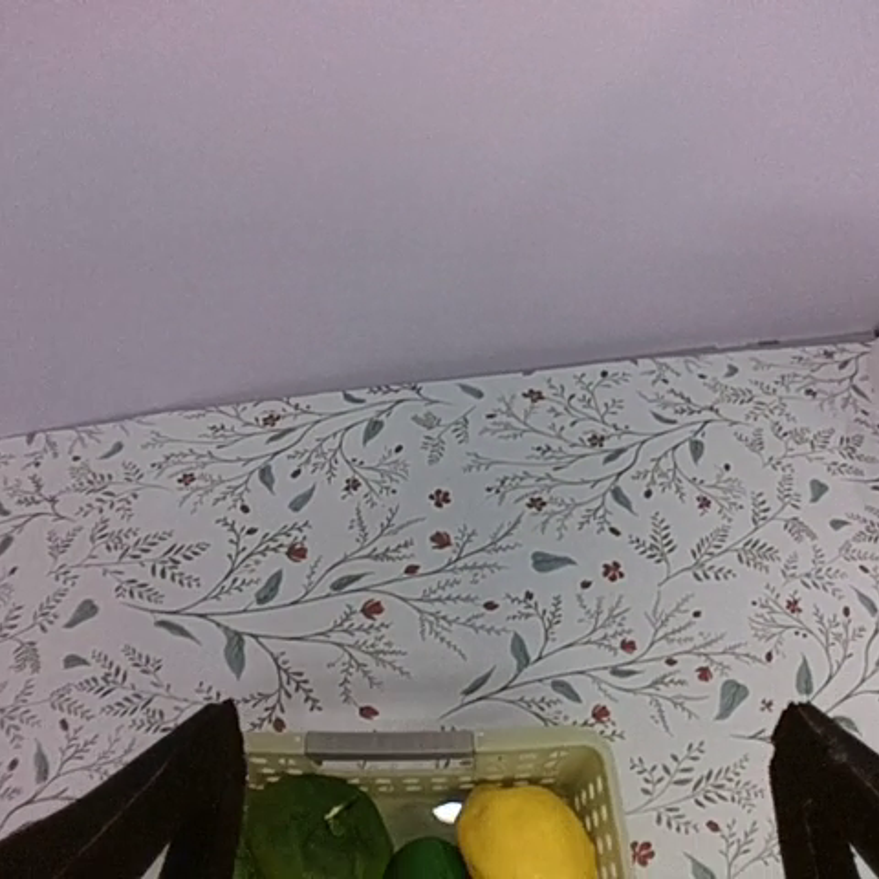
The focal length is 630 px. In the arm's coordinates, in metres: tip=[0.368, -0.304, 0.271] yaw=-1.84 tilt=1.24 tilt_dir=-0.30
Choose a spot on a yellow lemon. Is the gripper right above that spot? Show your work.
Yellow lemon: at (515, 832)
Spot straight below the gripper: (467, 868)
Offset right in the image ~ 0.022 m
Offset up in the image ~ 0.018 m
Image right, in the arm's axes = (cos(yaw), sin(yaw)) = (cos(-1.84), sin(-1.84)) = (-0.266, -0.964)
Image up, in the arm's axes = (-sin(yaw), cos(yaw)) = (0.964, -0.266)
Move = offset right * image right + offset up * image up = 0.022 * (-0.266, -0.964) + 0.018 * (0.964, -0.266) = (0.011, -0.026) m
Goal = tip + move = (0.368, -0.304) + (0.011, -0.026) = (0.379, -0.330) m
Distance to move = sqrt(0.011**2 + (-0.026)**2) = 0.028 m
Lined up (within 0.02 m)? 0.028 >= 0.02, so no
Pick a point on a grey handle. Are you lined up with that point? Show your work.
Grey handle: at (323, 746)
Spot straight below the gripper: (467, 868)
Offset right in the image ~ -0.070 m
Offset up in the image ~ 0.050 m
Image right, in the arm's axes = (cos(yaw), sin(yaw)) = (cos(-1.84), sin(-1.84)) = (-0.266, -0.964)
Image up, in the arm's axes = (-sin(yaw), cos(yaw)) = (0.964, -0.266)
Move = offset right * image right + offset up * image up = -0.070 * (-0.266, -0.964) + 0.050 * (0.964, -0.266) = (0.067, 0.054) m
Goal = tip + move = (0.368, -0.304) + (0.067, 0.054) = (0.435, -0.250) m
Distance to move = sqrt(0.067**2 + 0.054**2) = 0.086 m
Lined up (within 0.02 m)? 0.086 >= 0.02, so no
